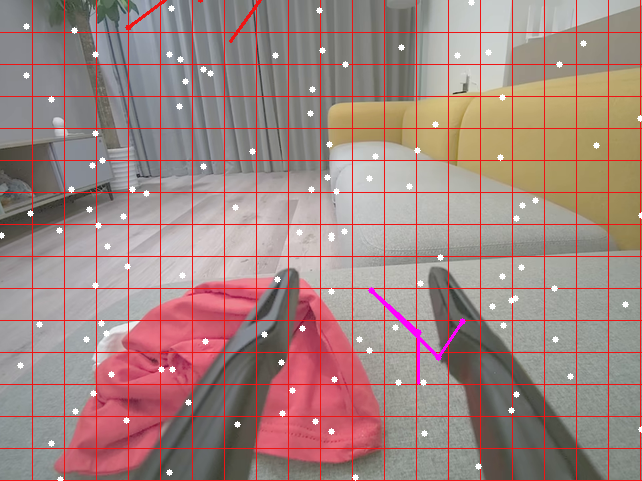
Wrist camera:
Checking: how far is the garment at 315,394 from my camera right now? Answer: 0.21 meters.
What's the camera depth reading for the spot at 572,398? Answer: 0.20 meters.
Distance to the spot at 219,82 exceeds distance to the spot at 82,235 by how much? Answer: 1.47 meters.
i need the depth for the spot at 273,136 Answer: 3.56 meters.
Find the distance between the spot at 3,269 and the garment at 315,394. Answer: 1.91 meters.
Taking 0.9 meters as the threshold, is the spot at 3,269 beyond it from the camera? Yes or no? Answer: Yes.
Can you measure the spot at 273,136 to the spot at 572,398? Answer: 3.63 meters.
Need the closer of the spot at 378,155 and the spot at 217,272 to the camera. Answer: The spot at 217,272.
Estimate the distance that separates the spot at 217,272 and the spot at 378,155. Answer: 1.03 meters.
